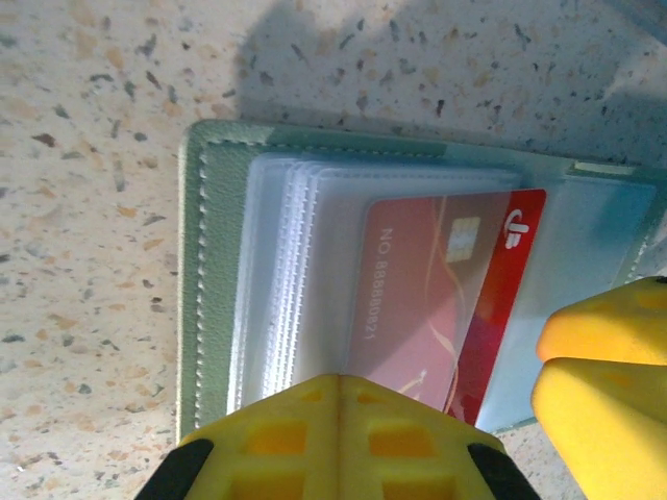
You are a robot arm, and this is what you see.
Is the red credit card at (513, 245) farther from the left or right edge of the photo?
Left
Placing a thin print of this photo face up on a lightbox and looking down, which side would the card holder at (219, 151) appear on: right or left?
Left
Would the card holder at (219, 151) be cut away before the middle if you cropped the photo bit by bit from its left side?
Yes
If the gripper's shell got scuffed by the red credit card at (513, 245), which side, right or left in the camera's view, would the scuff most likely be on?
Right
